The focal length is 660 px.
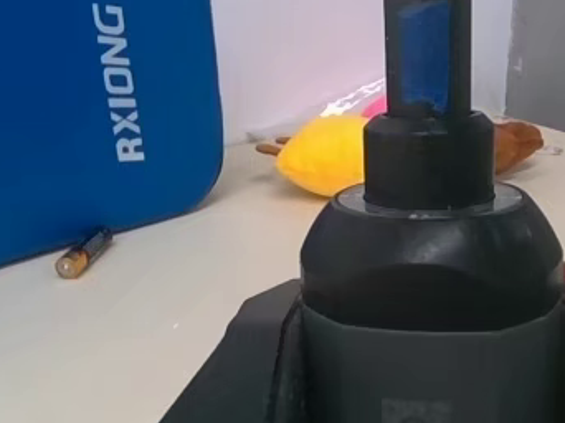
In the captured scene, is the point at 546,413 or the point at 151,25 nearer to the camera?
the point at 546,413

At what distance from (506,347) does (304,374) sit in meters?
0.026

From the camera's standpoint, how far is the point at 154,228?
45.5cm

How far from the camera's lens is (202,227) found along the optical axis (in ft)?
1.494

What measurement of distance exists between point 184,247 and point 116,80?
4.29 inches

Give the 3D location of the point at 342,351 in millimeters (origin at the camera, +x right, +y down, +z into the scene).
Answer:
(7, 17, 77)

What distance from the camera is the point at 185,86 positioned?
435 millimetres

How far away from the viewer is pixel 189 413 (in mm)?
68

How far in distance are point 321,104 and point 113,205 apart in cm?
29.3

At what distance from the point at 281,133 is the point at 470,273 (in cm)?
57.1

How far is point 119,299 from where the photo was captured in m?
0.371

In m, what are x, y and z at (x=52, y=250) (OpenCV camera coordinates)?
(-0.141, 0.025, 0.426)

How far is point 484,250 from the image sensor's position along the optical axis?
0.071 m

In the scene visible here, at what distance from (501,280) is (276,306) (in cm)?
3.0

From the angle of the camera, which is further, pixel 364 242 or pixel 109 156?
pixel 109 156

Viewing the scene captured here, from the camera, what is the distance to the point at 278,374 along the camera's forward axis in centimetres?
7.1

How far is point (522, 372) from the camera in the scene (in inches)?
2.86

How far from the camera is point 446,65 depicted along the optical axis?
3.00 inches

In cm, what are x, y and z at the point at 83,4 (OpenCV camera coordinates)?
(-10.8, -11.4, 38.1)

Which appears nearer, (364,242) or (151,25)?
(364,242)

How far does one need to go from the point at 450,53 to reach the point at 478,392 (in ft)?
0.130
